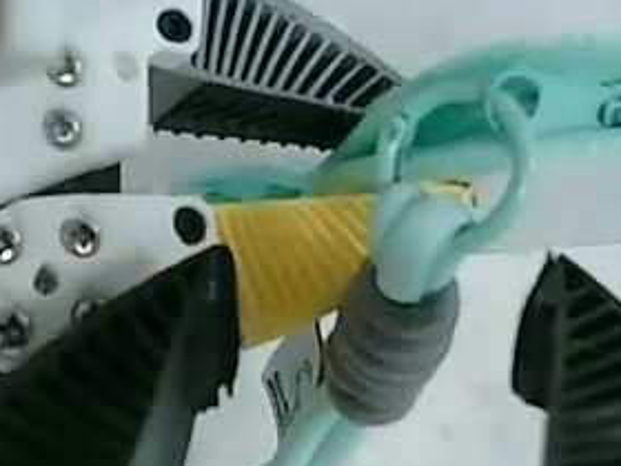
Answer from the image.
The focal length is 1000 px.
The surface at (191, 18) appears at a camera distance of 6.4 inches.
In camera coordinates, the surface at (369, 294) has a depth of 5.6 inches.
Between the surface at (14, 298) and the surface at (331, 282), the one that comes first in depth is the surface at (14, 298).
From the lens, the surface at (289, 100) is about 7.2 inches away.
